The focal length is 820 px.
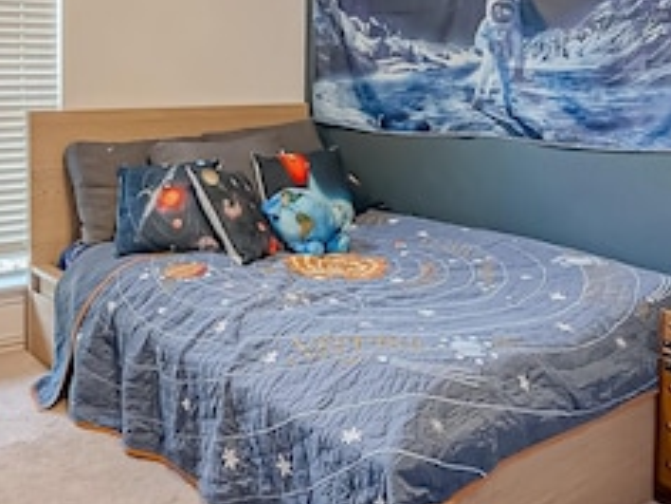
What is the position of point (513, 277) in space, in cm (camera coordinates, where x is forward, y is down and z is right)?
(298, 6, 57)

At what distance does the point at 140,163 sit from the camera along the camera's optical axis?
346 centimetres

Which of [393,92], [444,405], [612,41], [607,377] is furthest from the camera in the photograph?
[393,92]

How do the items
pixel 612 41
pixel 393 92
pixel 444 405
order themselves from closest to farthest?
pixel 444 405 < pixel 612 41 < pixel 393 92

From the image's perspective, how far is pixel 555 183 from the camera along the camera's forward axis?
11.6 feet

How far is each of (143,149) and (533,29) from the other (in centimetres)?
168

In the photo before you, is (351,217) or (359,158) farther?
(359,158)

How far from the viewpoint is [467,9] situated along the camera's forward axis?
3.60 m

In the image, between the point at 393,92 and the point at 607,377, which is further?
the point at 393,92

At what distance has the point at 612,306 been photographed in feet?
8.87

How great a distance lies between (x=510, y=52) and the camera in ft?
11.5

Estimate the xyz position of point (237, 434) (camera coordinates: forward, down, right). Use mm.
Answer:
(2251, 465, -273)

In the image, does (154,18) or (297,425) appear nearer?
(297,425)

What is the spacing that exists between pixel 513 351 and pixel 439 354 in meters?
0.21

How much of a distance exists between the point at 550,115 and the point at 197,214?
1.46 m

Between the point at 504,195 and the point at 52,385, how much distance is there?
2.02m

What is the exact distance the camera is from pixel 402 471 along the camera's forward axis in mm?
1874

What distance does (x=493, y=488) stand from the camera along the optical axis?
213 cm

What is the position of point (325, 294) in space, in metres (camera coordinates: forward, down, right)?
(2.69, 0.12, -0.05)

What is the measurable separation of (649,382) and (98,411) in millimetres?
1701

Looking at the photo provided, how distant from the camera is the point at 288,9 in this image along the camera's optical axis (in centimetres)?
422

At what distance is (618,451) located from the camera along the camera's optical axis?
2592 millimetres

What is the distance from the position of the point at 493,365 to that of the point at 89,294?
141 cm
